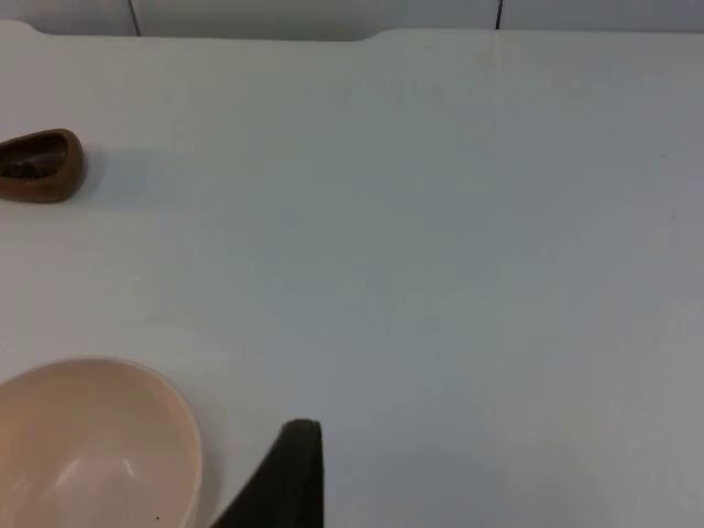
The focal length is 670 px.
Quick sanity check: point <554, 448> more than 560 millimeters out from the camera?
No.
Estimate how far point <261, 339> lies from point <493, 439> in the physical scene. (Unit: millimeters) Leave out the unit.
171
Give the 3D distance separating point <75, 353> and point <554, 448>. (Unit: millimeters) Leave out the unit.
327
